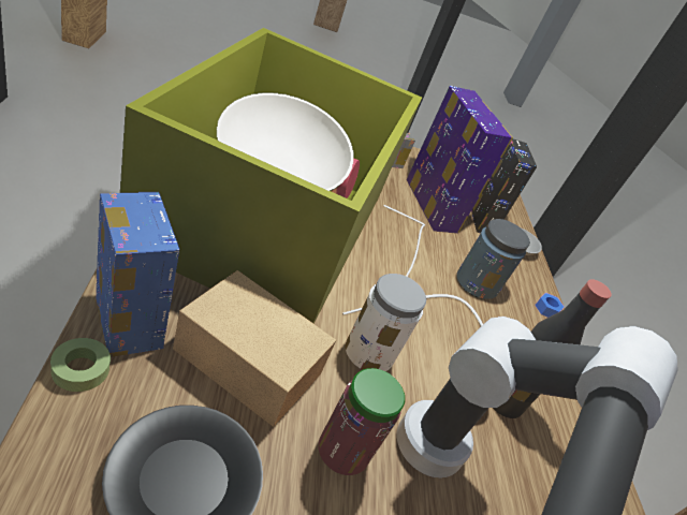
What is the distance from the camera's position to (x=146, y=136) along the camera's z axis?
668 millimetres

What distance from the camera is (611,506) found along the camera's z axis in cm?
42.2

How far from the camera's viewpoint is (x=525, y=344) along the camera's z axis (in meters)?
0.557

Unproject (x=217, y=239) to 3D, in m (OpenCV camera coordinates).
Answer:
(-0.164, -0.023, 0.727)

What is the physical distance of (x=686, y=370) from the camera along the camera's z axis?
205.8 centimetres

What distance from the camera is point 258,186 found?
661 mm

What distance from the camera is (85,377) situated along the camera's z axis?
0.605 meters

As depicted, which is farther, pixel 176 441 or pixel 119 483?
pixel 176 441

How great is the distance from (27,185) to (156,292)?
137.2cm

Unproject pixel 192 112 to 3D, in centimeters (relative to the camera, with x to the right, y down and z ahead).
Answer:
(-21.7, -21.0, 80.5)

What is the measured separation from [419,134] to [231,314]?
92.60 inches

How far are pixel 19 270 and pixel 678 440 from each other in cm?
201.6

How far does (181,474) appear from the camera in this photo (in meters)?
0.575

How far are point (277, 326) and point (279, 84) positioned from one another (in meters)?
0.514

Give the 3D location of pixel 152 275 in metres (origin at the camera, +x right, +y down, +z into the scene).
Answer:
(-0.202, 0.019, 0.591)

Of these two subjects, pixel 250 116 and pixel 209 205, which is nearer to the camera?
pixel 209 205

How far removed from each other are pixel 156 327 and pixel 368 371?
0.837 ft

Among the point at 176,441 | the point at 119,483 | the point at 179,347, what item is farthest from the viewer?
the point at 179,347

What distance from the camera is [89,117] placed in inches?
81.86

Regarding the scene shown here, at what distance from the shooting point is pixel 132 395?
62.7 centimetres

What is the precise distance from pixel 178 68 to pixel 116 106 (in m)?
0.503

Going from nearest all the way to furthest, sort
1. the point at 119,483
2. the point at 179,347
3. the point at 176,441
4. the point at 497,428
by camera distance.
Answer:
1. the point at 119,483
2. the point at 176,441
3. the point at 179,347
4. the point at 497,428

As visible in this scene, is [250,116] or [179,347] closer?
[179,347]
